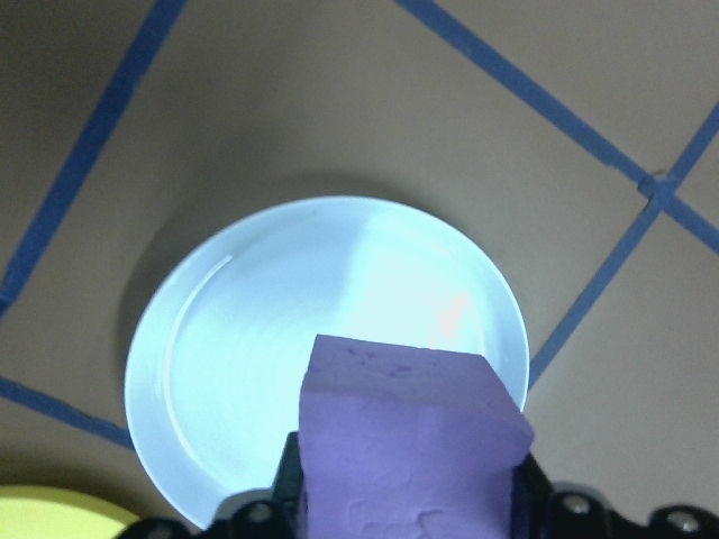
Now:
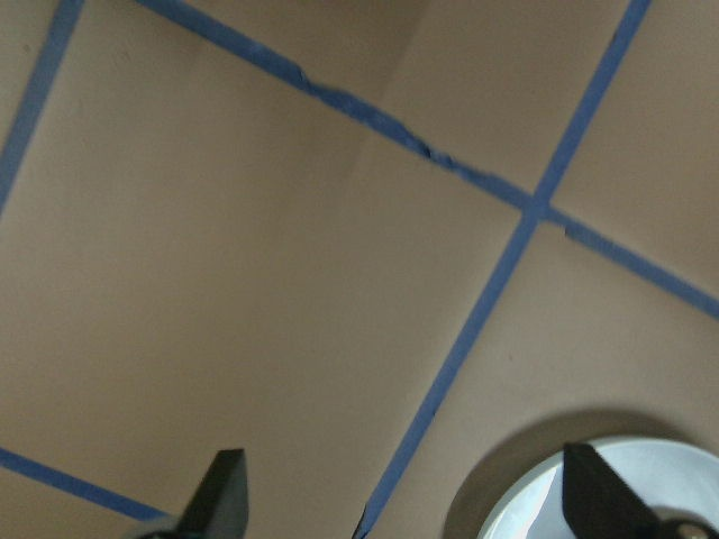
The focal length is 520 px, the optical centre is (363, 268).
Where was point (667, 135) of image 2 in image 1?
out of view
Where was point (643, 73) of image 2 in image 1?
out of view
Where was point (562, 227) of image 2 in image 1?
out of view
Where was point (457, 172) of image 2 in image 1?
out of view
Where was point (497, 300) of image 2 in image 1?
out of view
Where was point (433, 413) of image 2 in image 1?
[104, 142]
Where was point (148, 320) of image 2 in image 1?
out of view
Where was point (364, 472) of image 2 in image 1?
[7, 216]
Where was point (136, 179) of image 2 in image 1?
out of view
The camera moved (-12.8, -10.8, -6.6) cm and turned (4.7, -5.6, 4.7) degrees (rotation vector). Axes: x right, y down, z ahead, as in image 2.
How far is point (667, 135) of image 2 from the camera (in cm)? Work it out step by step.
Match in image 1: out of view, so can't triangulate
Estimated depth ≈ 27.6 cm
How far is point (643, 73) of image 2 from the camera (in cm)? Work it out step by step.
Match in image 1: out of view, so can't triangulate
Estimated depth ≈ 26.9 cm
